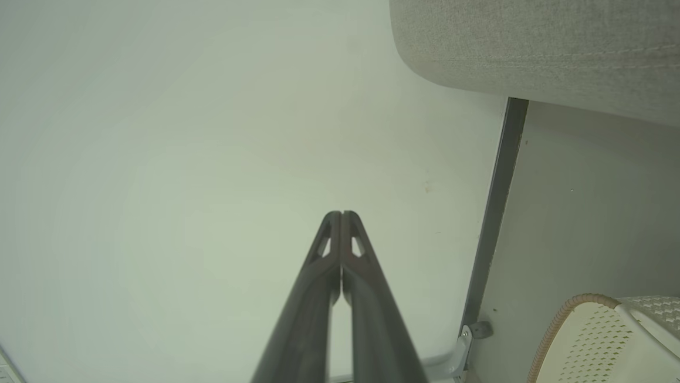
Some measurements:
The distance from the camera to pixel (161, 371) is 784 mm.
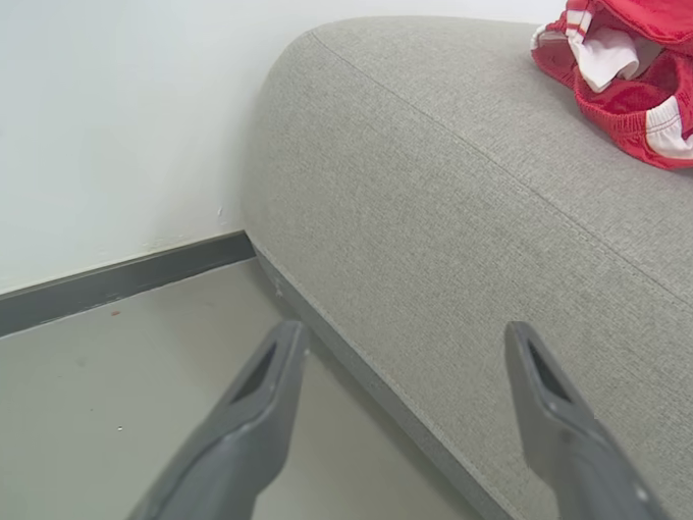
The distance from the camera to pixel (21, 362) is 521 mm.
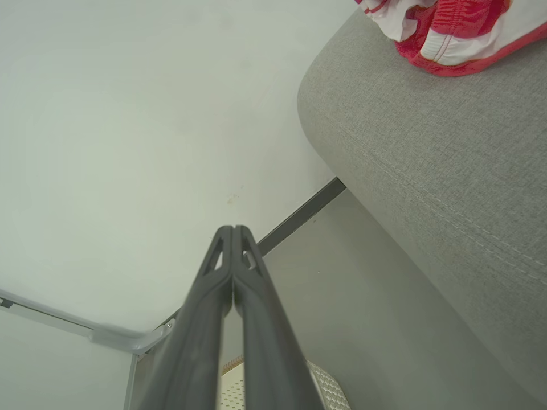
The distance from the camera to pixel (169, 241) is 725 mm.
